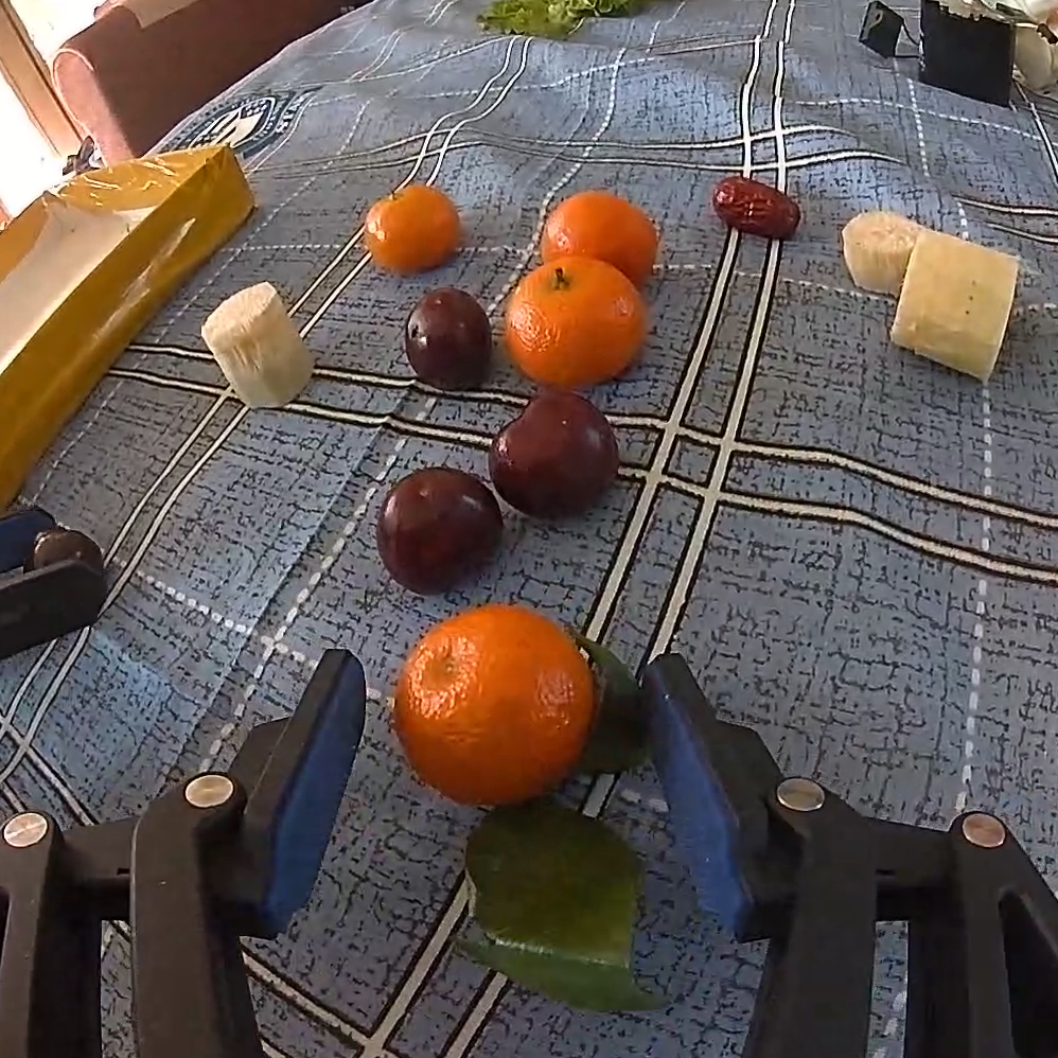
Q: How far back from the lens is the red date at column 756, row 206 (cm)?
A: approx. 18.8 cm
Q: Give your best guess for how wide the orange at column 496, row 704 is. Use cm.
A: approx. 3.5 cm
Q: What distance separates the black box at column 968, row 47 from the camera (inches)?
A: approx. 8.1 in
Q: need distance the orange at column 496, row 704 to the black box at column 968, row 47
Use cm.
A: approx. 37.0 cm
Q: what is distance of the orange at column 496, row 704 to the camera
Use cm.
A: approx. 9.9 cm
